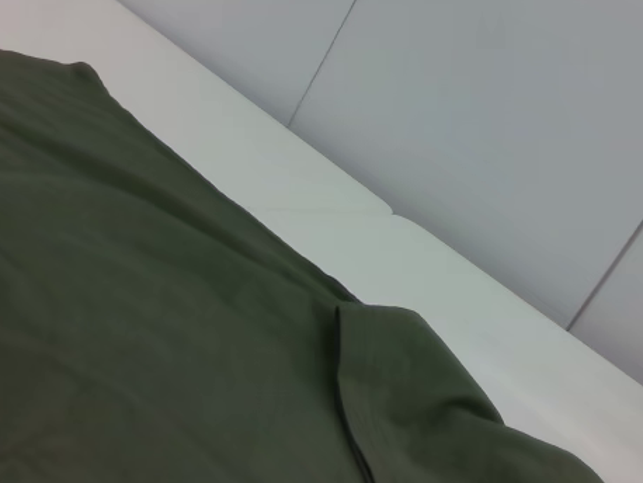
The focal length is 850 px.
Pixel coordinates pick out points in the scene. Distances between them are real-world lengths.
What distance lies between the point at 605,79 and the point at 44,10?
1.834ft

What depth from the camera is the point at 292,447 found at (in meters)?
0.382

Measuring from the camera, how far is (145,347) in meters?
0.391

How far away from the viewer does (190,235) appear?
52.1 centimetres

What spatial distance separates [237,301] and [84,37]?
1.578 feet

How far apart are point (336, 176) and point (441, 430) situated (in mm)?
465

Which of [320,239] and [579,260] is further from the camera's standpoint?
[579,260]

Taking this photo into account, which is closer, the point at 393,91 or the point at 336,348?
the point at 336,348

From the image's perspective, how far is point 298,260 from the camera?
1.913 ft

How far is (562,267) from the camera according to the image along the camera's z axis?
33.78 inches

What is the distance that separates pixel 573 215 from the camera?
33.52 inches

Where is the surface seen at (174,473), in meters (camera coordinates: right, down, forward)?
(-0.055, 0.087, 0.326)

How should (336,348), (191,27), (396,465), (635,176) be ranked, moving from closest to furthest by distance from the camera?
(396,465) < (336,348) < (635,176) < (191,27)

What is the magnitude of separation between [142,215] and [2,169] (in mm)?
83

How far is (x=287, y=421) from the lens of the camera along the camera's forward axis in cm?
39.7

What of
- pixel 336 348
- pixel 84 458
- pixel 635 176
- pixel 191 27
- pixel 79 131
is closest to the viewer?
pixel 84 458

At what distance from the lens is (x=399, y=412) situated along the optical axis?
0.459 meters

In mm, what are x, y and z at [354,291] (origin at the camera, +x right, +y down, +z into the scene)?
(24, 36, 612)

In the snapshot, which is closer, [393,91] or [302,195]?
[302,195]

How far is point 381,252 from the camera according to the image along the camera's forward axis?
0.732 meters

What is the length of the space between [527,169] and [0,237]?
590 mm

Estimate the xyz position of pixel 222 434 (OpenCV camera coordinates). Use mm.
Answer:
(-42, 81, 363)

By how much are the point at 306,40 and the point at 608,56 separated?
33.9 centimetres
